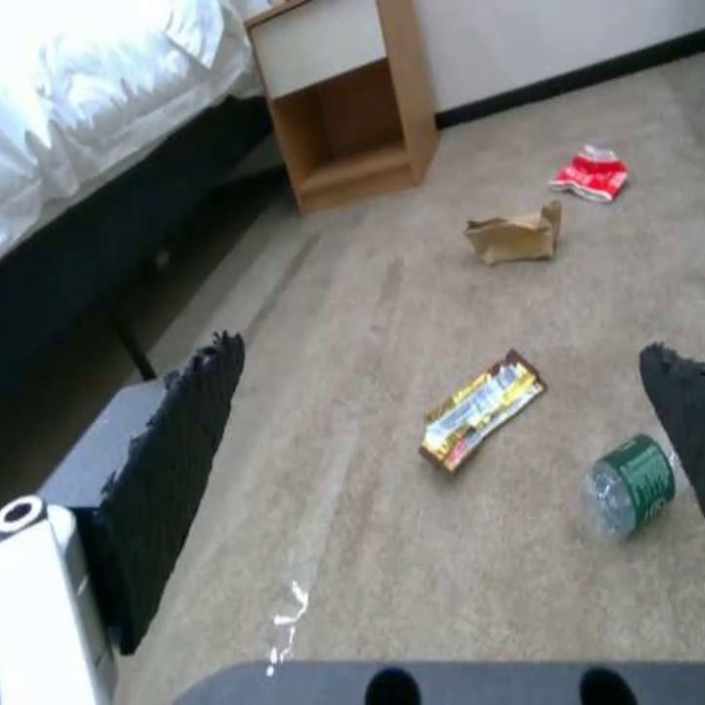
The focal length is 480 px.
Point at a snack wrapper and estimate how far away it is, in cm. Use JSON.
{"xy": [482, 410], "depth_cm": 67.1}
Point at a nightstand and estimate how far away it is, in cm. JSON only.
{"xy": [350, 99], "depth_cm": 162.6}
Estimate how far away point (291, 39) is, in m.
1.288
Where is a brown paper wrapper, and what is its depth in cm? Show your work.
Position in the image: (513, 234)
Edges: (472, 249), (559, 228)
Span in the image = √((559 − 472)² + (249 − 228)²) = 89 px
Physical span ≈ 16.7 cm
Distance from the camera = focal length × physical span / span in the image = 480 × 16.7 / 89 = 90.1 cm
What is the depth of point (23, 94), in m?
0.780
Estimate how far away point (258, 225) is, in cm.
159.8
